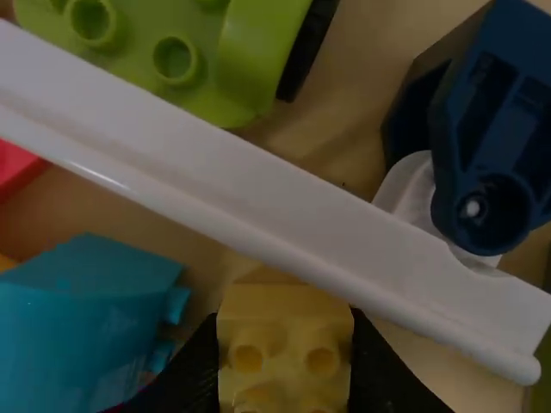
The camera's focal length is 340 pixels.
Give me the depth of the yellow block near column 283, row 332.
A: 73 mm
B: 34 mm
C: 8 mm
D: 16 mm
A

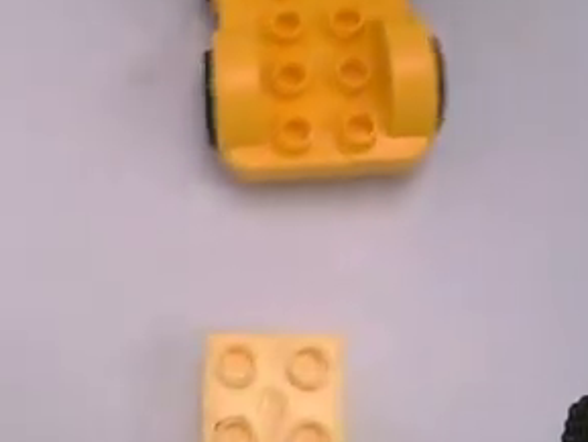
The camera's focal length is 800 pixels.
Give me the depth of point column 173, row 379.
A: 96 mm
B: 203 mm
B

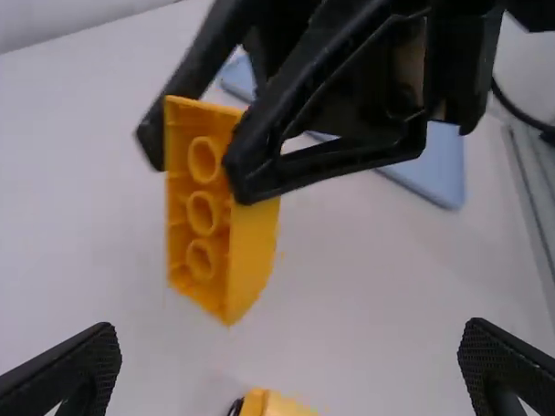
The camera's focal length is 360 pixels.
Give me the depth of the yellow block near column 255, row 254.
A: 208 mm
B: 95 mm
B

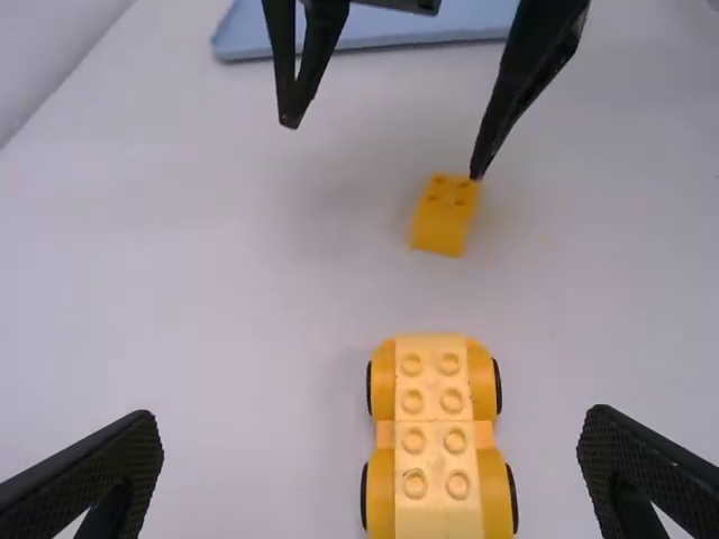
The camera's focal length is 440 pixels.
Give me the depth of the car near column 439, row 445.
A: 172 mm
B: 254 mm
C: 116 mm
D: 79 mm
A

